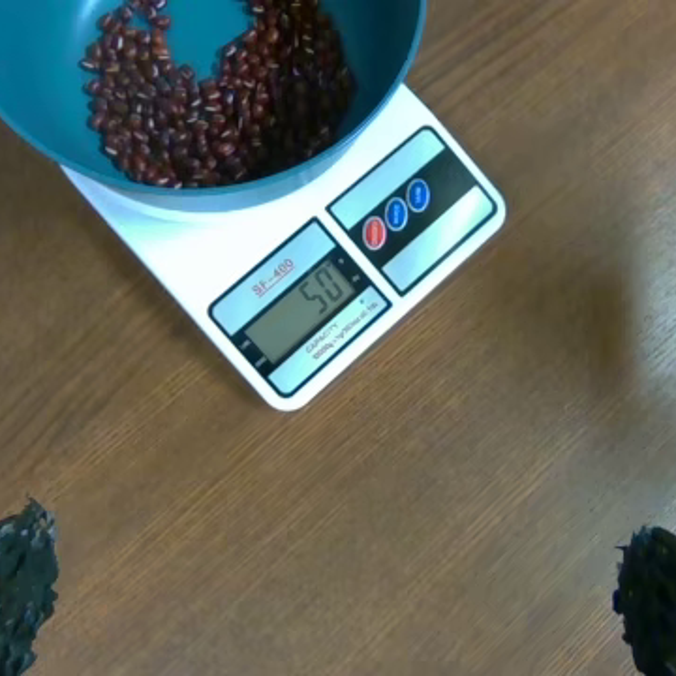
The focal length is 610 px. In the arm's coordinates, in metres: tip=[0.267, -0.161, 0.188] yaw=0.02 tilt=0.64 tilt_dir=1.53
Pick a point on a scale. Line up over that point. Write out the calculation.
Scale: pixel (295, 273)
Going straight down, the gripper lands at: (326, 485)
Offset right in the picture ≈ -0.017 m
Offset up in the picture ≈ 0.097 m
Picture right, in the arm's axes = (cos(yaw), sin(yaw)) = (cos(0.02), sin(0.02)) = (1.000, 0.020)
Picture up, in the arm's axes = (-sin(yaw), cos(yaw)) = (-0.020, 1.000)
Move = offset right * picture right + offset up * picture up = -0.017 * (1.000, 0.020) + 0.097 * (-0.020, 1.000) = (-0.019, 0.097) m
Goal = tip + move = (0.267, -0.161) + (-0.019, 0.097) = (0.248, -0.064) m
Length of the move = sqrt((-0.019)^2 + 0.097^2) = 0.099 m
Already lined up (within 0.02 m)? 0.099 >= 0.02, so no
